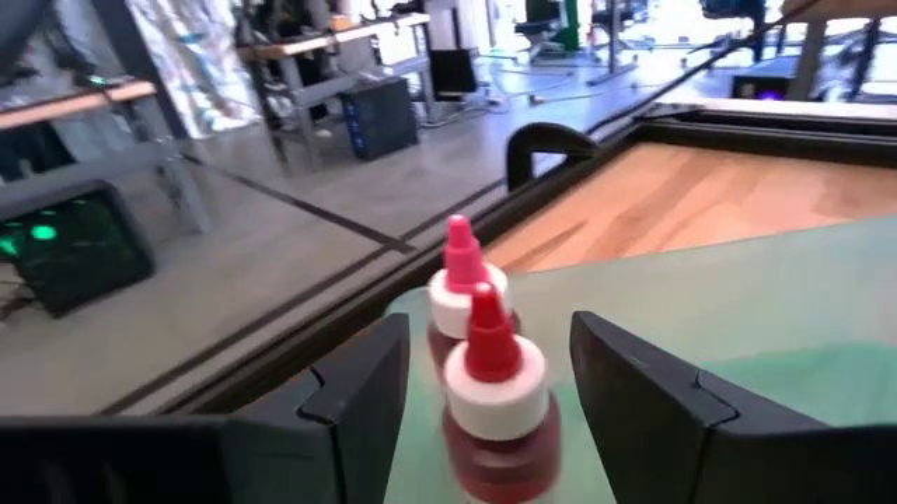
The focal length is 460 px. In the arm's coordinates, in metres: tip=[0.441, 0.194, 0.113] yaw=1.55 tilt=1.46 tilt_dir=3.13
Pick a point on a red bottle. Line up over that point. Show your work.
Red bottle: pixel (499, 415)
Going straight down, the gripper lands at: (494, 344)
Gap right in the image ~ -0.001 m
Gap up in the image ~ -0.005 m
Image right, in the arm's axes = (cos(yaw), sin(yaw)) = (cos(1.55), sin(1.55)) = (0.021, 1.000)
Image up, in the arm's axes = (-sin(yaw), cos(yaw)) = (-1.000, 0.021)
Move = gap right * image right + gap up * image up = -0.001 * (0.021, 1.000) + (-0.005) * (-1.000, 0.021) = (0.005, -0.001) m
Goal = tip + move = (0.441, 0.194) + (0.005, -0.001) = (0.446, 0.193) m
Distance to move = sqrt(0.005**2 + (-0.001)**2) = 0.005 m
Lined up to begin with (within 0.02 m)? 0.005 < 0.02, so yes
